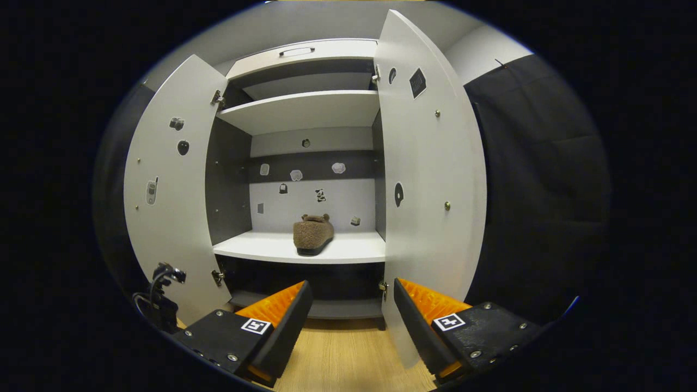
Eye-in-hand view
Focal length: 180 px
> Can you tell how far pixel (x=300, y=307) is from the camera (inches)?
4.3
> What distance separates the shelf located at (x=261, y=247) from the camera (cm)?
45.8
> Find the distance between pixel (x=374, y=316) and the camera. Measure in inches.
16.4
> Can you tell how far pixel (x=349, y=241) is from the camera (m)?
0.537
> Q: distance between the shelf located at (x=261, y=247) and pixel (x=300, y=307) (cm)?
41.9
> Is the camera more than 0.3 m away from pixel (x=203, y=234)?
yes
